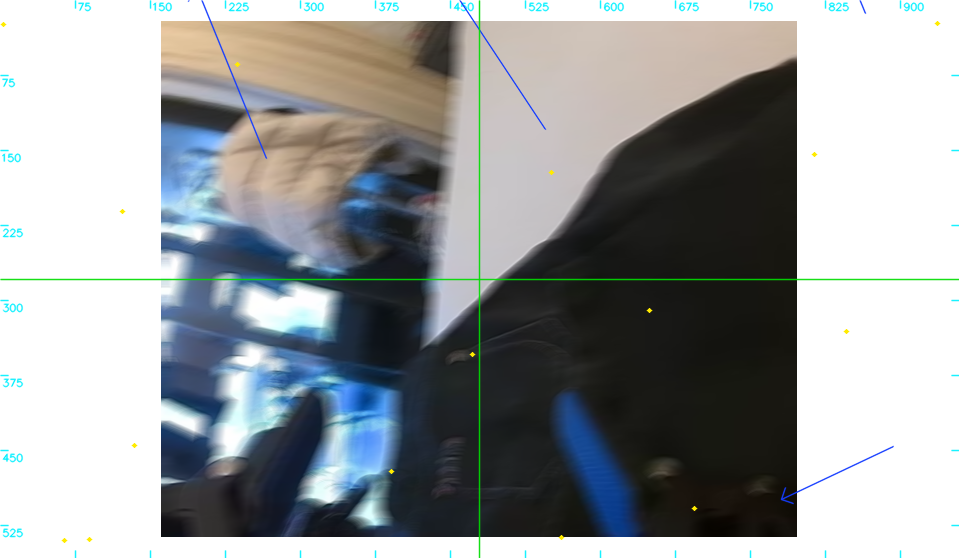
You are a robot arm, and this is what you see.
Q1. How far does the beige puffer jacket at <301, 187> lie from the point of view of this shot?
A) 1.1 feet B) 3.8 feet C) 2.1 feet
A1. B

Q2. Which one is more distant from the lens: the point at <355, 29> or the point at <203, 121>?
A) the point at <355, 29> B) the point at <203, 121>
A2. A

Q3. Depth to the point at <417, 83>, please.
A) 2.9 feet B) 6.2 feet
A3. B

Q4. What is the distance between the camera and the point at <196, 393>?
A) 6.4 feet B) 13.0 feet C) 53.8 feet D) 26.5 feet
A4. A

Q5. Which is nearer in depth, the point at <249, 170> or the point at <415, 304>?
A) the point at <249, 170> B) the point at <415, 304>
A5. A

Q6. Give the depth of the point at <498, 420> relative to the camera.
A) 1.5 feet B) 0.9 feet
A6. B

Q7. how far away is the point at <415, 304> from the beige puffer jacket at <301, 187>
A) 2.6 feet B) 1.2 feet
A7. A

